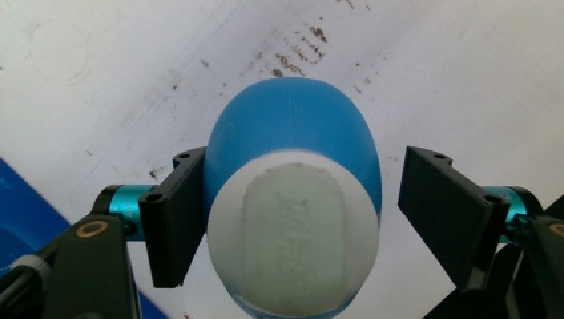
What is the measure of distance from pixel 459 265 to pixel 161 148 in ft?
0.745

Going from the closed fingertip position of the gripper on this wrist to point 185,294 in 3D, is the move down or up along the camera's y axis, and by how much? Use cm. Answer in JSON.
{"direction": "down", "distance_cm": 11.4}

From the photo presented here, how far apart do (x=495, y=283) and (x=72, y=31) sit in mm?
417

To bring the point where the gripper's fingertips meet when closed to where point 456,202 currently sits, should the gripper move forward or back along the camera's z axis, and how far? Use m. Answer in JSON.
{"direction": "back", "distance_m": 0.034}

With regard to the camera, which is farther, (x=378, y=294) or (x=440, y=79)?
(x=378, y=294)

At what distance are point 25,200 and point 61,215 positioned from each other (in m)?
0.029

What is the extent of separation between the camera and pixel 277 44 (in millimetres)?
232

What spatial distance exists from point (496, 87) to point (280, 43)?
0.179 metres

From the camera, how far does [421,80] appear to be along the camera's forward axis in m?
0.232

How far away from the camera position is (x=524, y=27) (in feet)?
0.741

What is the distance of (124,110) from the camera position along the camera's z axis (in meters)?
0.241

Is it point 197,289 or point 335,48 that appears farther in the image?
point 197,289

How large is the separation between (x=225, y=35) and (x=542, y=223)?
0.749 feet

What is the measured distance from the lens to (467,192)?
76mm

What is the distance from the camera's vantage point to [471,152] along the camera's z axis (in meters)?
0.237

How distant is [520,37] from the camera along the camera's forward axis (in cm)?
22.7

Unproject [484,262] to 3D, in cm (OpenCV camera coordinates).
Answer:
(5.2, 2.6, 7.3)

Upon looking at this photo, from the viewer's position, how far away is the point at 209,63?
235 millimetres

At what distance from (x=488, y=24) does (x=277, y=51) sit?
16.8 cm

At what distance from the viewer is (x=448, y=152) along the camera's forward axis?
23.8 cm

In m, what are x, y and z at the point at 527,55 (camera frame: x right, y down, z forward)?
(0.195, -0.083, 0.228)

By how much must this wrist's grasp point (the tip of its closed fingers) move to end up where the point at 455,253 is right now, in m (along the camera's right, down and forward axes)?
(0.039, 0.019, -0.033)

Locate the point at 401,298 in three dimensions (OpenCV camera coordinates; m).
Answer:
(0.105, 0.123, 0.254)

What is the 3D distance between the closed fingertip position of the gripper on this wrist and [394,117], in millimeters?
153
